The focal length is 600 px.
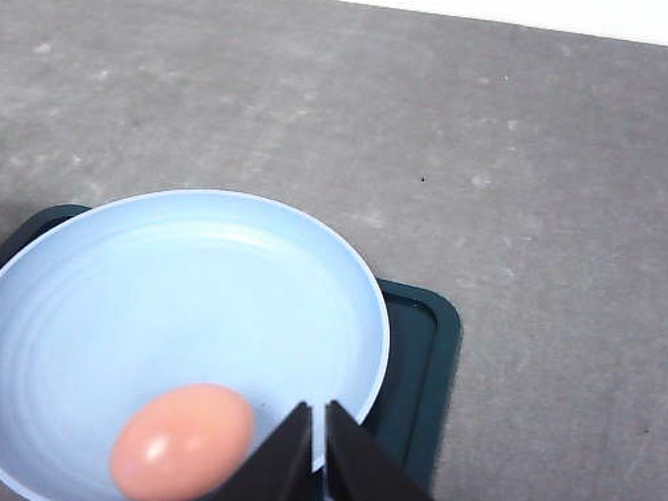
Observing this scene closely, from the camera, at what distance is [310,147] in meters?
0.460

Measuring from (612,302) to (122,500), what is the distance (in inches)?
11.13

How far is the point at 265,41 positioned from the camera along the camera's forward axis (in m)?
0.589

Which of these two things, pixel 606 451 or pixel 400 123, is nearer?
pixel 606 451

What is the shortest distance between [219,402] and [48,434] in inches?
3.31

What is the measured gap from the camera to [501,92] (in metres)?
0.533

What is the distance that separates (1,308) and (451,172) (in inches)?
11.96

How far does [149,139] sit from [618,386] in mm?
358

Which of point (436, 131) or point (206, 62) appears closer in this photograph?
point (436, 131)

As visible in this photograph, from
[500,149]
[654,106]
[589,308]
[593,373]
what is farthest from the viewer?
[654,106]

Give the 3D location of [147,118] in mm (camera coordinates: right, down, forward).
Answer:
(-149, -105, 482)

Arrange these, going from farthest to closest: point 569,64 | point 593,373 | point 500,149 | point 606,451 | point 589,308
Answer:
1. point 569,64
2. point 500,149
3. point 589,308
4. point 593,373
5. point 606,451

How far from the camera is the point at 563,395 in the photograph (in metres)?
0.305

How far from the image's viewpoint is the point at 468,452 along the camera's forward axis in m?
0.279

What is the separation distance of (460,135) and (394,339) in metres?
0.221

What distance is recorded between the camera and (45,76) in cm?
52.6

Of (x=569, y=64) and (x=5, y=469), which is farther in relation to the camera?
(x=569, y=64)

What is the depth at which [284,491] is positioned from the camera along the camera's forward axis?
84 mm

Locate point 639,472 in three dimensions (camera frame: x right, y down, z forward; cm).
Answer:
(14.0, 10.2, 27.7)

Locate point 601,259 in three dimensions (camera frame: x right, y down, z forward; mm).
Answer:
(166, 6, 381)

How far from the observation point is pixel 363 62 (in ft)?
1.855

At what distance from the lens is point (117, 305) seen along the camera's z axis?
321 mm

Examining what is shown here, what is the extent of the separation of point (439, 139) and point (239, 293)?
22.4 centimetres
